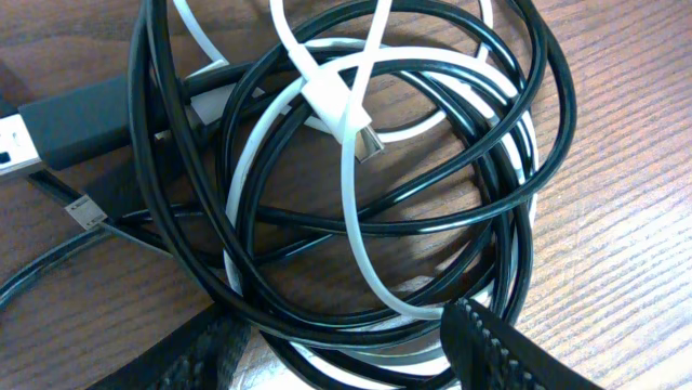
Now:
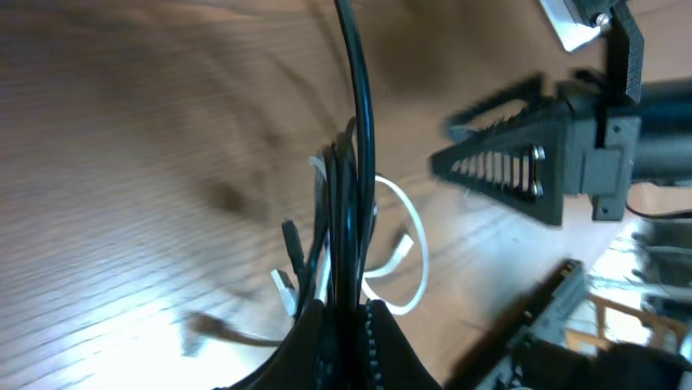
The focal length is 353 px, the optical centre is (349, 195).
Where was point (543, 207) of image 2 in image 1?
moved
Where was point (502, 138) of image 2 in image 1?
moved
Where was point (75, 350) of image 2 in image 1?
out of view
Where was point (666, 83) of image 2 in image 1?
moved
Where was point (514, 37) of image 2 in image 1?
out of view
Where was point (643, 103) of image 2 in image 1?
moved
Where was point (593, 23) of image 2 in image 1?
moved
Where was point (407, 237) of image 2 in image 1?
out of view
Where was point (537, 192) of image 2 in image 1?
moved
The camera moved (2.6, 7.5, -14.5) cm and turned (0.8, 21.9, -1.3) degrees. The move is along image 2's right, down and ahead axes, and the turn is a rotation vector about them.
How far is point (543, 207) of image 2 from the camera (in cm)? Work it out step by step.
Match in image 1: it moved, so can't triangulate
Depth by eye ≈ 18.3 cm
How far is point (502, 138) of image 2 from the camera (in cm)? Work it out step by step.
Match in image 1: it moved, so can't triangulate
Depth by eye ≈ 17.8 cm
